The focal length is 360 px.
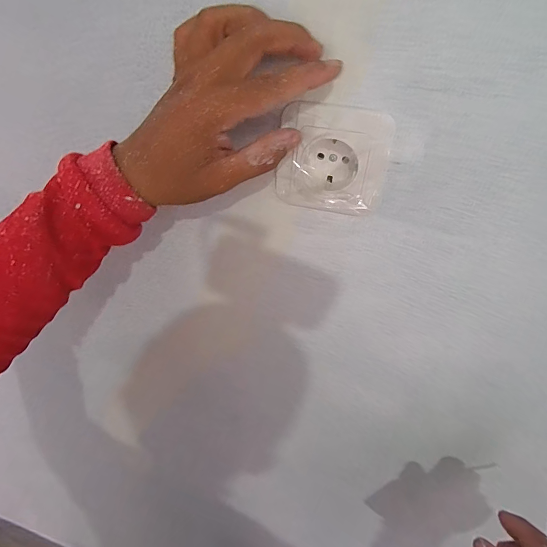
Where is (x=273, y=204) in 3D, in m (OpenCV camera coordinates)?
(0.000, -0.058, 0.292)

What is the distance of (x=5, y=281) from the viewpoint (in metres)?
0.234

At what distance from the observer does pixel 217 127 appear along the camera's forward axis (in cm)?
19.7

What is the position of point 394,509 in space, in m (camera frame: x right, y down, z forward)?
(0.150, 0.286, 0.501)

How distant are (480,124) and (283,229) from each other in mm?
159

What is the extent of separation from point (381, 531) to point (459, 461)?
0.182 meters

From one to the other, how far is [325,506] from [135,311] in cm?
37.2

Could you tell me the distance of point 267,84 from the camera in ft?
0.633

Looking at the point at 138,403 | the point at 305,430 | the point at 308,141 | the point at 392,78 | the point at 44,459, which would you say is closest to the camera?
the point at 392,78

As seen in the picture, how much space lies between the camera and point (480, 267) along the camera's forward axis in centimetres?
28.2

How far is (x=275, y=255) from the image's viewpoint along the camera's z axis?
1.064 ft

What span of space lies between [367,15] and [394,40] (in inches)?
0.90

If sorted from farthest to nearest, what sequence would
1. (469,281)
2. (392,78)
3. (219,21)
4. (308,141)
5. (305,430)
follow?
(305,430)
(469,281)
(308,141)
(392,78)
(219,21)

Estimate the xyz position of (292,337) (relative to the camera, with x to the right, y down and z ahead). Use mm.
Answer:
(19, 61, 379)

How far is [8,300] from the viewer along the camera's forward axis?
0.238 m

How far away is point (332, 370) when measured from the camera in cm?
39.4

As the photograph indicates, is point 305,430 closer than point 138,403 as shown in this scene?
Yes

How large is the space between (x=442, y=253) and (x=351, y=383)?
18.1cm

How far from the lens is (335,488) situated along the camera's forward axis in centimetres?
51.4

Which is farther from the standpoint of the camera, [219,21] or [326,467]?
[326,467]

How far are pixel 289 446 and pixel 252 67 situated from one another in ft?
1.442

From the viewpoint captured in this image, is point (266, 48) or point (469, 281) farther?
point (469, 281)

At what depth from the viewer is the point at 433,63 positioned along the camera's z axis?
210 mm
